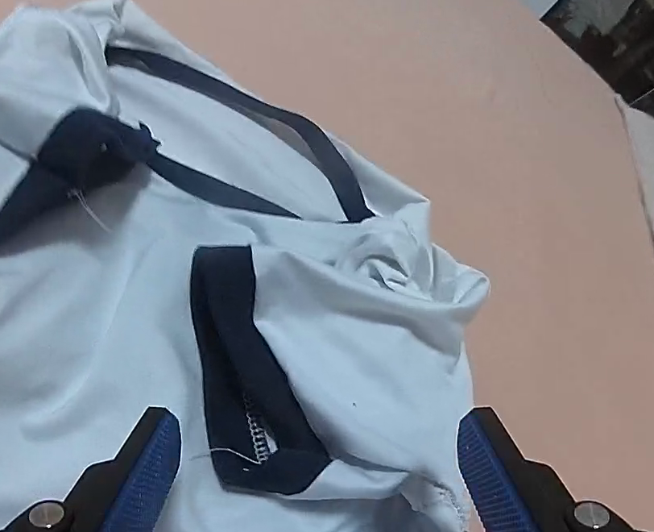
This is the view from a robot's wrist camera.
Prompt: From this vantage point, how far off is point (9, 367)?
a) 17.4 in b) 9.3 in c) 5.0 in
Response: c)

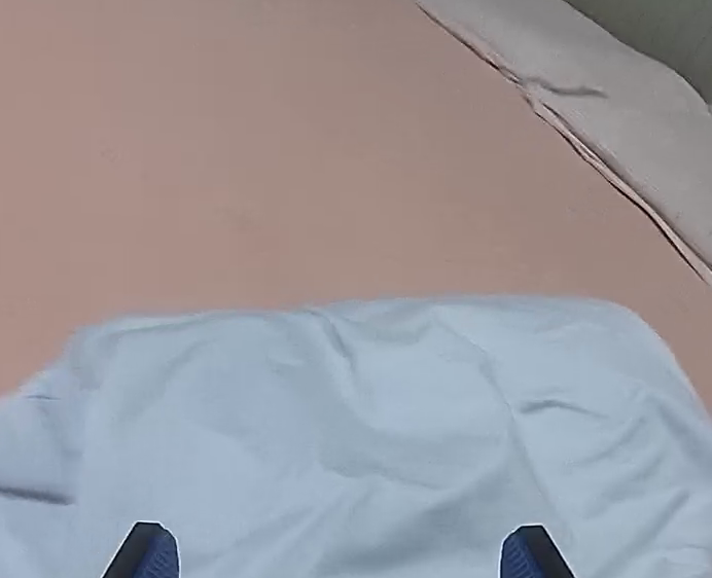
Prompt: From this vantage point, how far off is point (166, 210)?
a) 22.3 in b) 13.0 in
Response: b)

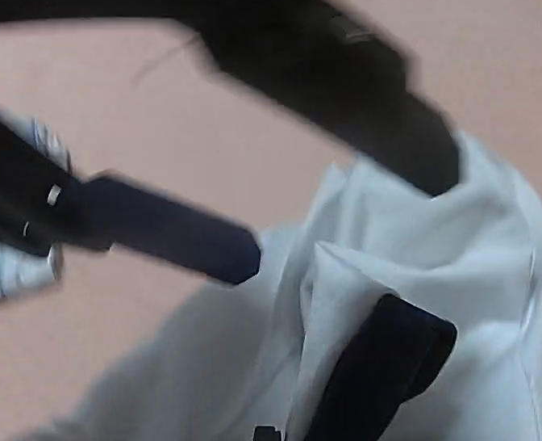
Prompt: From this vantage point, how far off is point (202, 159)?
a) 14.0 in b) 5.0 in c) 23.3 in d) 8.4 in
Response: a)

